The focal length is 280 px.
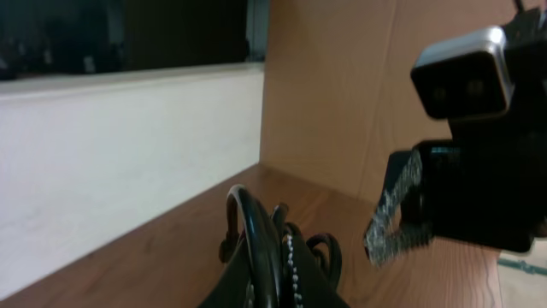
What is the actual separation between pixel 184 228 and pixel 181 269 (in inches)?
5.58

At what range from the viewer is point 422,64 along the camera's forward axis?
15.5 cm

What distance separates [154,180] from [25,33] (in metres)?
0.394

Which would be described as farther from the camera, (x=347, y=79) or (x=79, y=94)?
(x=347, y=79)

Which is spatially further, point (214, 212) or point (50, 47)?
point (214, 212)

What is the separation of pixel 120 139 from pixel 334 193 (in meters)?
0.663

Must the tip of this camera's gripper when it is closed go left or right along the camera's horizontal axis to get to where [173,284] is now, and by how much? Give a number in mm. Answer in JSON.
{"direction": "left", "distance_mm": 208}

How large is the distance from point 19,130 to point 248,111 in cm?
63.4

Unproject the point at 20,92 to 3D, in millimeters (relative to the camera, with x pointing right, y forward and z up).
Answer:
(-429, 463, 103)

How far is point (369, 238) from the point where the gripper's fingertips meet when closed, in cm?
7.7

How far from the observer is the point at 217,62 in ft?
3.034

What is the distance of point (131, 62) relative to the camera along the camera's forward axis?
2.285ft

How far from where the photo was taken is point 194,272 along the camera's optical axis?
60.1 centimetres

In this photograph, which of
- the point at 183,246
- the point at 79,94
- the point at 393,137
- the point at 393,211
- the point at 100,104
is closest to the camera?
the point at 393,211

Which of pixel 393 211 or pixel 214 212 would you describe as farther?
pixel 214 212

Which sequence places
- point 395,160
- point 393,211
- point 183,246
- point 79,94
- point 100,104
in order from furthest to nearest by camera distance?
1. point 183,246
2. point 100,104
3. point 79,94
4. point 395,160
5. point 393,211

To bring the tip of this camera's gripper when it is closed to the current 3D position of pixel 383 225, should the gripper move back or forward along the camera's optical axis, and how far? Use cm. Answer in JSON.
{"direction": "forward", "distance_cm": 6.0}

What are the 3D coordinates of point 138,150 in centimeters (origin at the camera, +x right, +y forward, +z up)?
(-33.1, 66.6, 1.0)

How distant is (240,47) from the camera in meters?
0.999

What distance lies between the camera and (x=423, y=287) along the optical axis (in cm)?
60.1

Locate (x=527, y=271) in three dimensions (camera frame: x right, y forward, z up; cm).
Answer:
(168.2, 183.5, -78.2)

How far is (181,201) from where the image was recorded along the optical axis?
83.3cm

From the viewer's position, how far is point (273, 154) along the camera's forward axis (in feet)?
3.574

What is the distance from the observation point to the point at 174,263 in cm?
61.7

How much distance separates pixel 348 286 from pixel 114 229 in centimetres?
56.1

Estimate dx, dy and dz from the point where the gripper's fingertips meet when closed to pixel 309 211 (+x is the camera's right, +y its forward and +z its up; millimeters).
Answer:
(105, 749, -140)

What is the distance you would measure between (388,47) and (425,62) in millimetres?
688
